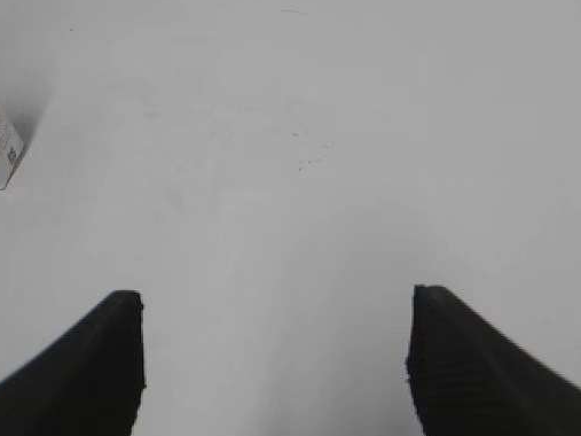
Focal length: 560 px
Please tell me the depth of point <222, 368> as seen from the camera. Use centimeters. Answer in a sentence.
The range from the camera to point <222, 368> is 35.3 cm.
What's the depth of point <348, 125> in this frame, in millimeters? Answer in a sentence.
From where the picture was taken, point <348, 125> is about 476 mm away.
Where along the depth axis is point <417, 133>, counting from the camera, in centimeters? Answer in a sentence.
Along the camera's viewing axis, point <417, 133> is 46.9 cm out.
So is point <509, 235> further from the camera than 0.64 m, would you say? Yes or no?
No
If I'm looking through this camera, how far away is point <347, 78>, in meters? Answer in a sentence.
Point <347, 78> has a depth from the camera of 0.510 m.
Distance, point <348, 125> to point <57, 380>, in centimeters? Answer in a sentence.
Point <348, 125> and point <57, 380> are 41.5 cm apart.
